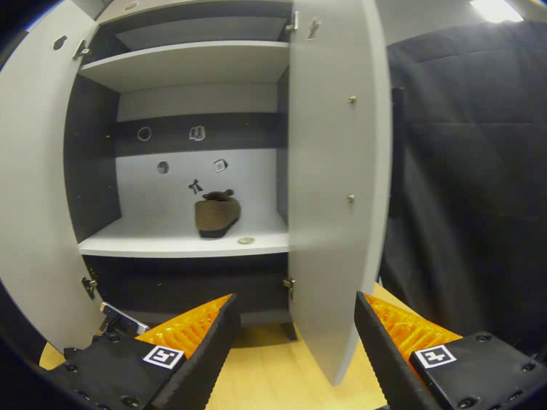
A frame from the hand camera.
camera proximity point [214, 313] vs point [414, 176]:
point [214, 313]
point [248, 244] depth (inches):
16.8
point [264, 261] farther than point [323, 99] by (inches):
18.2
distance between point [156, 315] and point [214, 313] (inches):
17.3
